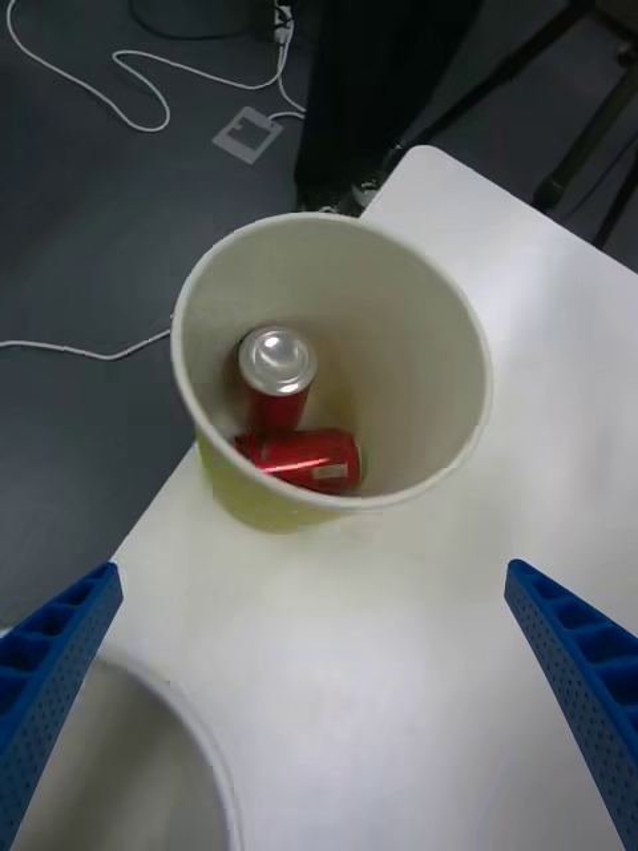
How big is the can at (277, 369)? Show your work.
Real size: about 9.2 cm
Endpoints: (273, 325), (283, 430)
Apparent size = sqrt((283 - 273)^2 + (430 - 325)^2) = 105 px
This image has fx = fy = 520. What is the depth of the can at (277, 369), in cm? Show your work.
Distance from the camera = focal length * real size / apparent size = 520 * 9.2 / 105 = 45.6 cm
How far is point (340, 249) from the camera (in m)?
0.378
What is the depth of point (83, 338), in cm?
132.0
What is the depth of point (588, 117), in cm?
210.4
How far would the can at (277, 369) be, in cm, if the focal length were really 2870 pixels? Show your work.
Distance from the camera = focal length * real size / apparent size = 2870 * 9.2 / 105 = 251.5 cm
